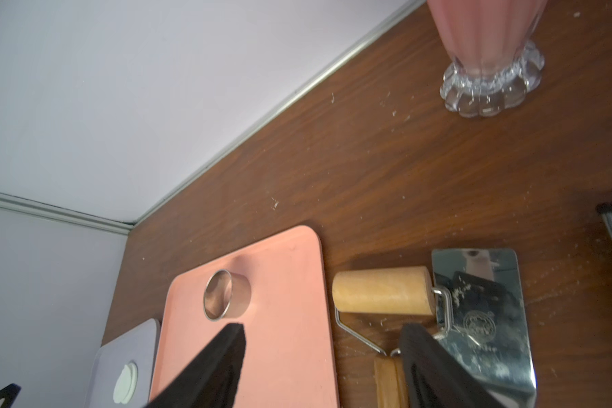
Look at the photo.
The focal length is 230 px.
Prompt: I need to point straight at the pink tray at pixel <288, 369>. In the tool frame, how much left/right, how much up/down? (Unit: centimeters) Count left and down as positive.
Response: [3.1, 21.1]

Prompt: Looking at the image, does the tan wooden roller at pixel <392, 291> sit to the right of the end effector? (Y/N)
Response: Y.

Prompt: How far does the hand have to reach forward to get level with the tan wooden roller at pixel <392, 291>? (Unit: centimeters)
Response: 10.4

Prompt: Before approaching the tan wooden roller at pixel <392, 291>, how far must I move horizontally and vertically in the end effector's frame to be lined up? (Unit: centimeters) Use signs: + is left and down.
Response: [-7.8, 8.0]

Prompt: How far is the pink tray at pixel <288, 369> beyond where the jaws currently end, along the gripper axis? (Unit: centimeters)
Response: 11.0

